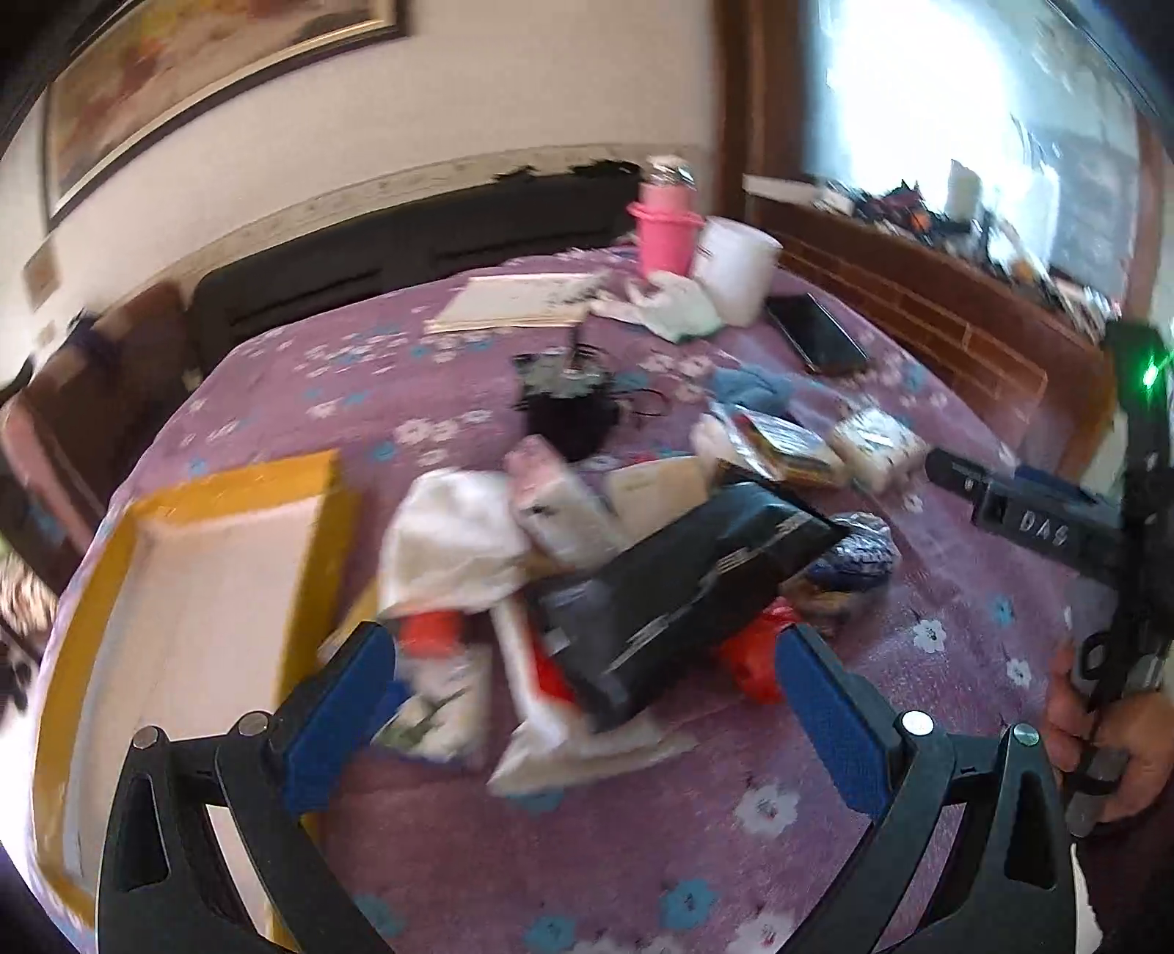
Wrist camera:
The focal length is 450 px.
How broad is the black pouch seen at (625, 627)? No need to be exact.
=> 5 centimetres
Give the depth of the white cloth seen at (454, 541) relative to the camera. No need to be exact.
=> 18 centimetres
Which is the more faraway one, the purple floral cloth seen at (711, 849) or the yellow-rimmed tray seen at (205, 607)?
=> the yellow-rimmed tray
